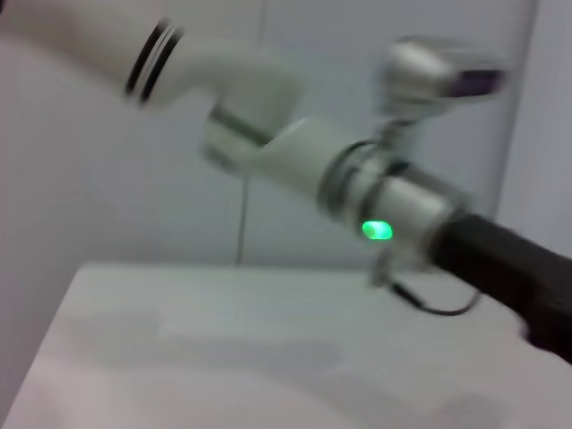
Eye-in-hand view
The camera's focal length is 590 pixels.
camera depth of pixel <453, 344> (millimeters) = 689
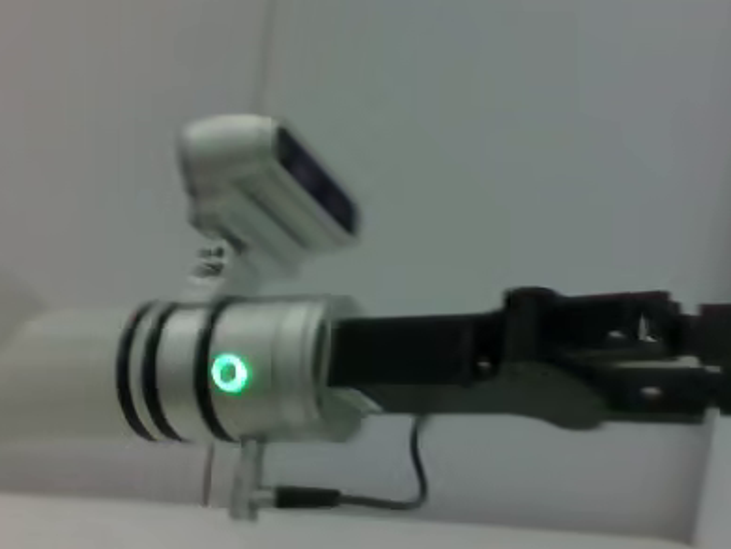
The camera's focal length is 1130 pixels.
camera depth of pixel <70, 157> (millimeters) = 772
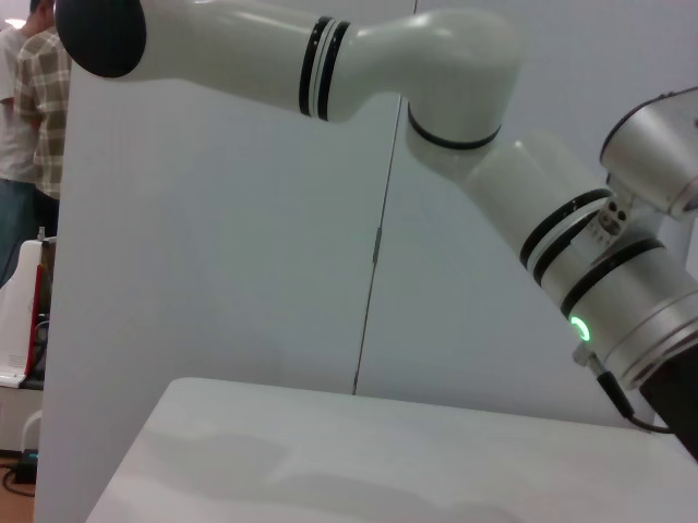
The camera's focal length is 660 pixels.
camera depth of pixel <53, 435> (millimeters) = 840
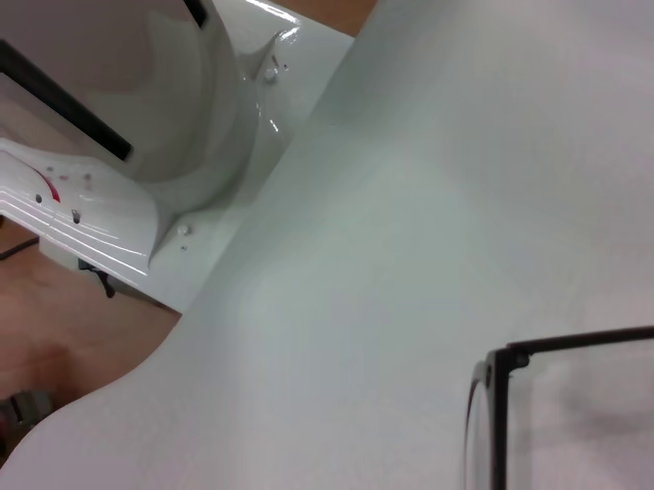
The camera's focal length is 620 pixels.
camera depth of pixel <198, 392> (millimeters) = 221
